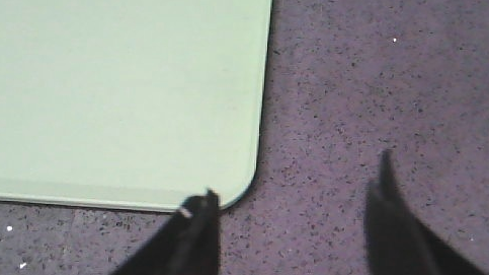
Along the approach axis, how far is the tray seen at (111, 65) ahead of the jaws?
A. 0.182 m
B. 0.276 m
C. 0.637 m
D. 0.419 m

B. 0.276 m

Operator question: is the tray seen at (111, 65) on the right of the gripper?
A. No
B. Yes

A. No

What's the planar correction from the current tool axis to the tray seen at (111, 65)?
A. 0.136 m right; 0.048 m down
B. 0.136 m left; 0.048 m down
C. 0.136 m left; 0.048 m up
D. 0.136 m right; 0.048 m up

B. 0.136 m left; 0.048 m down

